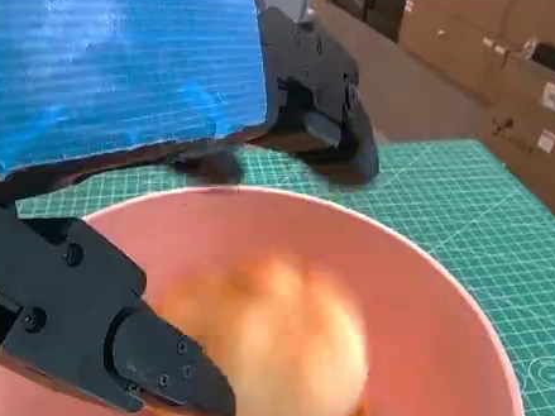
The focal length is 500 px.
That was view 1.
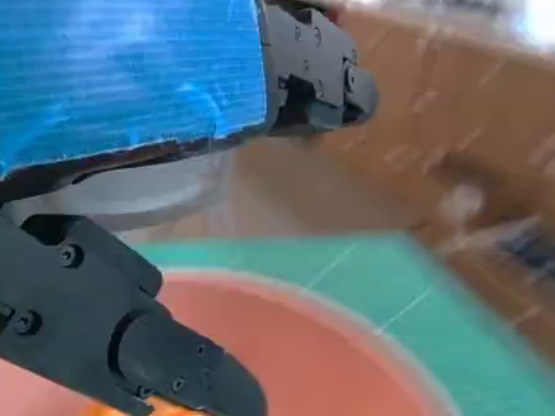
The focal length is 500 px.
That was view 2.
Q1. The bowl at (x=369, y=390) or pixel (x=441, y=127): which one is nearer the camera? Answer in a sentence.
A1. Between pixel (x=441, y=127) and the bowl at (x=369, y=390), the nearer to the camera turns out to be the bowl at (x=369, y=390).

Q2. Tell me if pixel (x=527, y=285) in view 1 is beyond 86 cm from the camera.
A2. no

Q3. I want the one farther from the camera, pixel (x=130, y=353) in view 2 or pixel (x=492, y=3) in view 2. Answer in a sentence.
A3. Given pixel (x=130, y=353) in view 2 and pixel (x=492, y=3) in view 2, the farther one from the lens is pixel (x=492, y=3) in view 2.

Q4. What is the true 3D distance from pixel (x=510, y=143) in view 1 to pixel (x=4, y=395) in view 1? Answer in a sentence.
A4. The direct distance between pixel (x=510, y=143) in view 1 and pixel (x=4, y=395) in view 1 works out to 181.0 cm.

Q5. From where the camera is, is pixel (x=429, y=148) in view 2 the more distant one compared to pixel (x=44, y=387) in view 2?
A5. yes

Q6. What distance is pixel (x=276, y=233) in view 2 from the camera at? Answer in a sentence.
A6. Looking through the camera, pixel (x=276, y=233) in view 2 is about 184.6 cm away.

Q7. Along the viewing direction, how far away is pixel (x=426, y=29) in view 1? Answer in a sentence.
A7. The z-distance from the camera to pixel (x=426, y=29) in view 1 is 233.5 cm.

